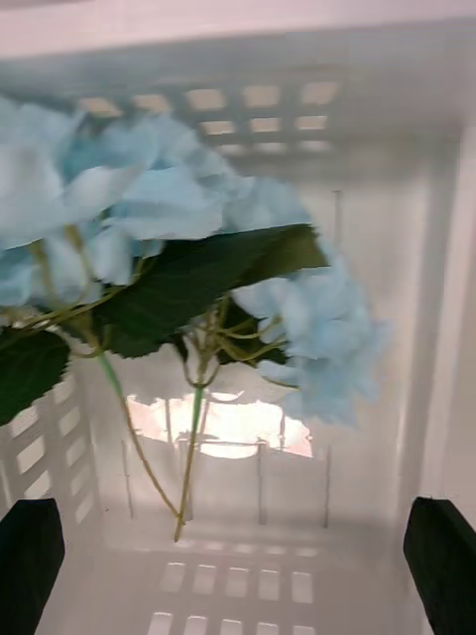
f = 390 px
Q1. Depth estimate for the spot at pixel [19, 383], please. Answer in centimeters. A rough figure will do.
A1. Its depth is about 19 cm.

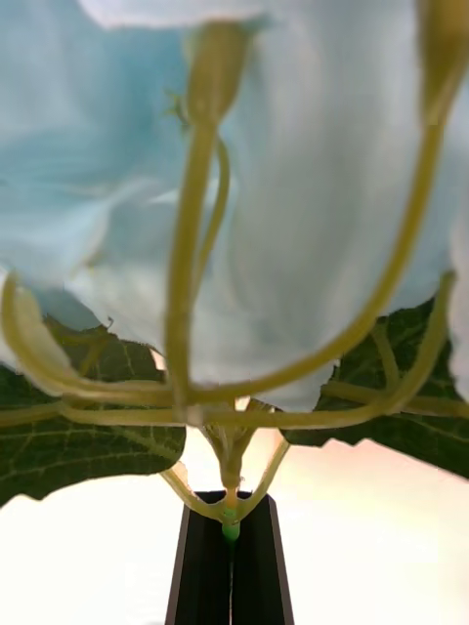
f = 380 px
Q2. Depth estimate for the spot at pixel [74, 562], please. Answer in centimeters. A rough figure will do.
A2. Its depth is about 26 cm.

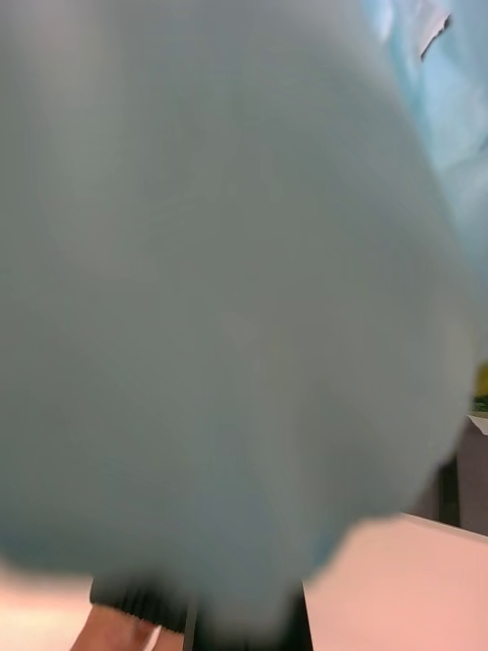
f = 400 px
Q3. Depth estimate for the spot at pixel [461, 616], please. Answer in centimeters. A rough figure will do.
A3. Its depth is about 39 cm.

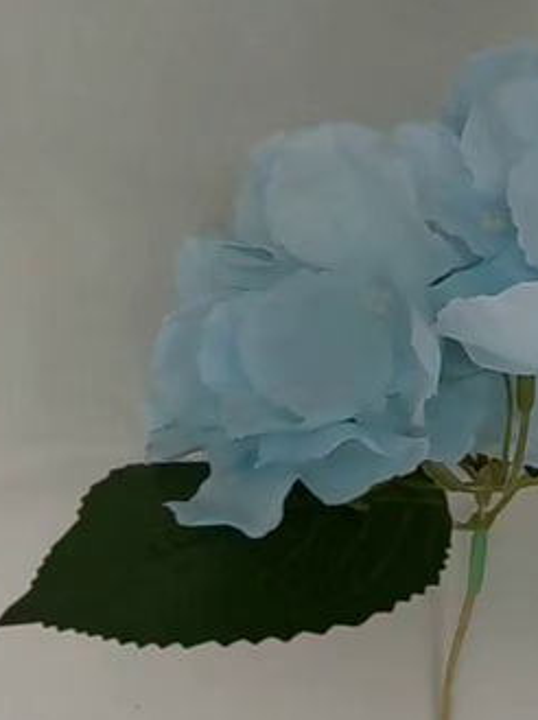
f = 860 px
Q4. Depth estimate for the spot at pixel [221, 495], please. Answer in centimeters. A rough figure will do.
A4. Its depth is about 18 cm.

